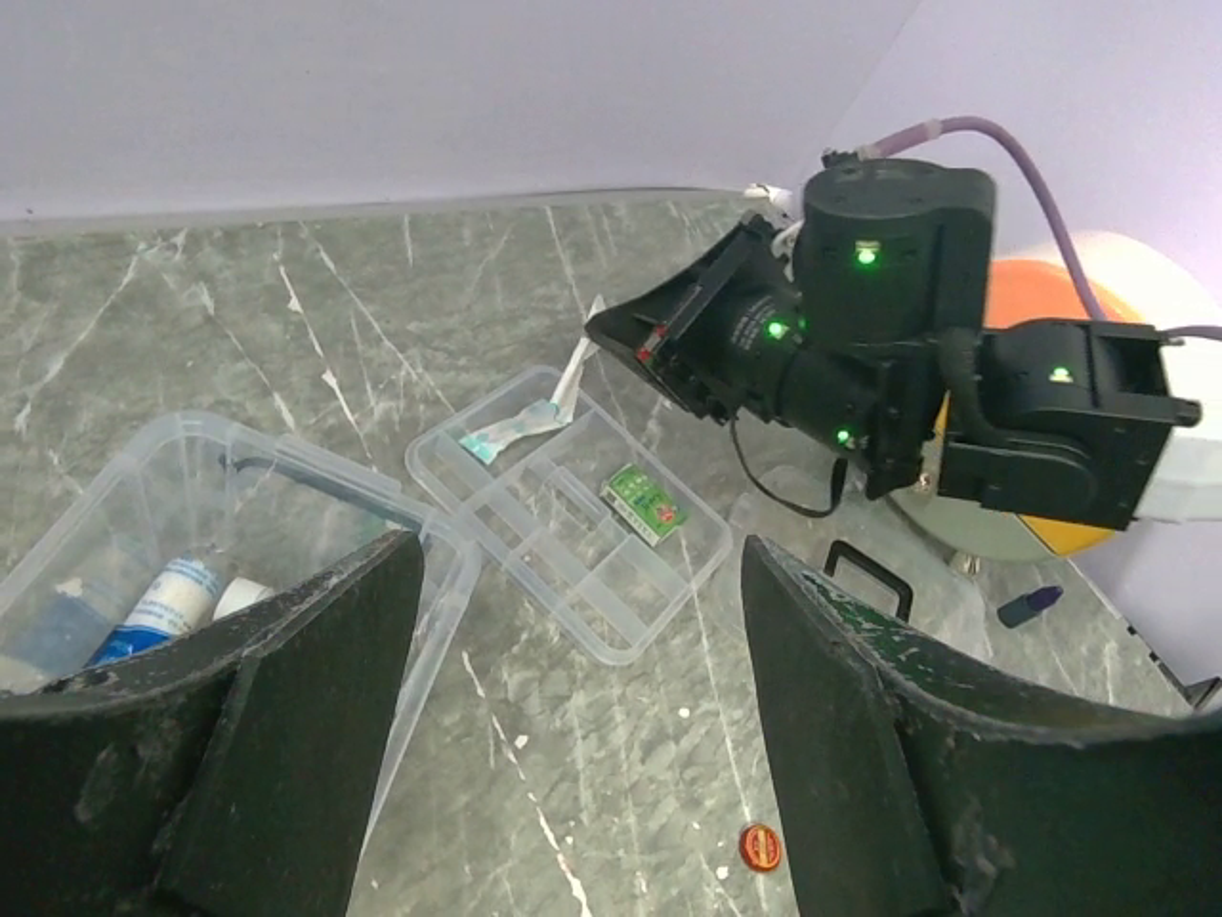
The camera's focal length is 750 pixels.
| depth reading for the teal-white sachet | 0.568 m. |
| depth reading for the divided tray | 0.526 m. |
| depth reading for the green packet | 0.572 m. |
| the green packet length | 0.063 m. |
